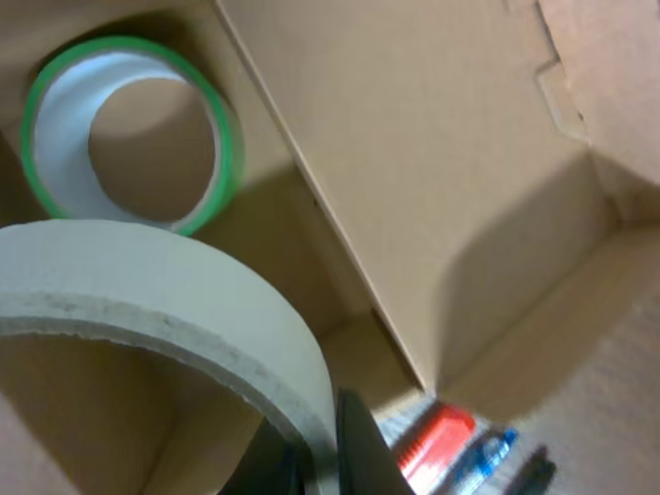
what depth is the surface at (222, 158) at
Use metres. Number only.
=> 0.209
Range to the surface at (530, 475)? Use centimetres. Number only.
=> 28.8
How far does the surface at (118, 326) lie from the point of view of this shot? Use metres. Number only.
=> 0.060
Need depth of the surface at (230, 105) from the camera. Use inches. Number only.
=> 9.4
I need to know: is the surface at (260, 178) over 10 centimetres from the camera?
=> yes
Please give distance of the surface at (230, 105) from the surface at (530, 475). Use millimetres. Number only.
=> 293
